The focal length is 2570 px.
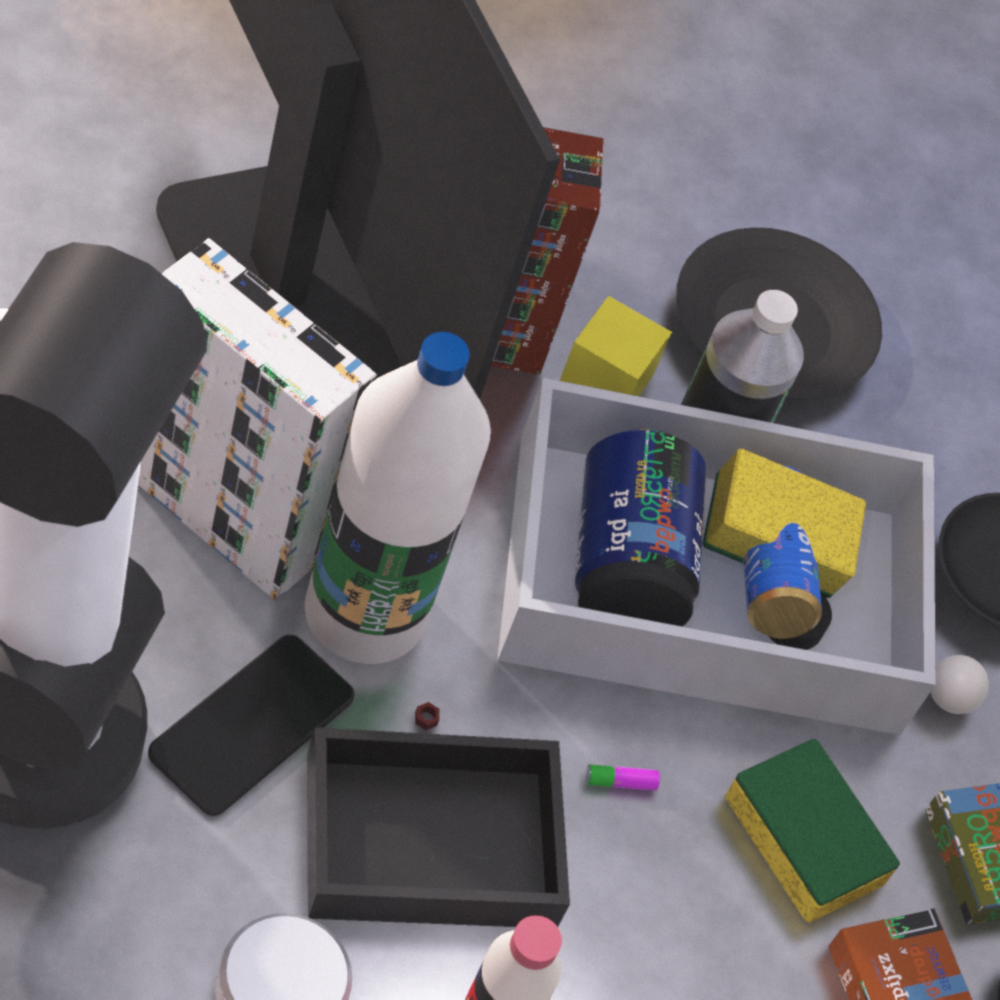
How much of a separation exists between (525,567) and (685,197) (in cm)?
45.9

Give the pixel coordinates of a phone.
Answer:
(250,724)

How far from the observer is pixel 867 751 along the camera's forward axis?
72.87 inches

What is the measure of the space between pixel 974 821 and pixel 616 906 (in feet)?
0.871

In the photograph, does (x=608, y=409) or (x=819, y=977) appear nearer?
(x=819, y=977)

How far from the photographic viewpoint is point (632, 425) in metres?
1.907

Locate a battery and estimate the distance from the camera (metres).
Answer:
(622,777), 1.782 metres

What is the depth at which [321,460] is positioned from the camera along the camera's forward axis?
1693mm

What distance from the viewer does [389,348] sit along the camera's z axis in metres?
1.952

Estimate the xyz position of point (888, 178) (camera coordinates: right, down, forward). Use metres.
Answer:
(0.329, -0.272, 2.171)

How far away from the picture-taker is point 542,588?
1.868m

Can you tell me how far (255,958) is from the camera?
1630 millimetres

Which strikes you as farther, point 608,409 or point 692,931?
point 608,409

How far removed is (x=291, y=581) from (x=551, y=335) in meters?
0.286

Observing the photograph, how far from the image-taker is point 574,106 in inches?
84.40

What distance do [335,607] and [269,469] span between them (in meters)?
0.114

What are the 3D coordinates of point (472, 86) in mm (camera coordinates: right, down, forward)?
(-17, -255, 1583)

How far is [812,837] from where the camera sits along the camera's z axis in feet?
5.782

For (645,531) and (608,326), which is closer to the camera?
(645,531)
